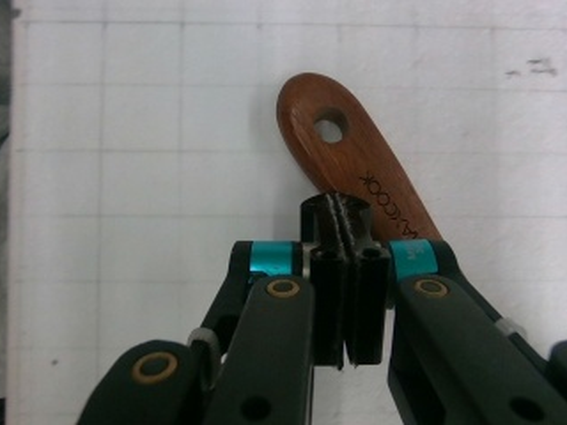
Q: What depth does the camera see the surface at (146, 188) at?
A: 11.7 centimetres.
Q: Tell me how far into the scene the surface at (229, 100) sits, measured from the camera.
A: 11.7 centimetres.
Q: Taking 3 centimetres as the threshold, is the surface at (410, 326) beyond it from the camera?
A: Yes.
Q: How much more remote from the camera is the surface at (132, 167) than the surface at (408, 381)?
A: 4.9 centimetres.
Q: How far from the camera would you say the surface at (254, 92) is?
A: 11.7 centimetres.
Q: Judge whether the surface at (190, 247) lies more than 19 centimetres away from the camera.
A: No.
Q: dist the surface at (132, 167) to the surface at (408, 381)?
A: 9.4 centimetres.
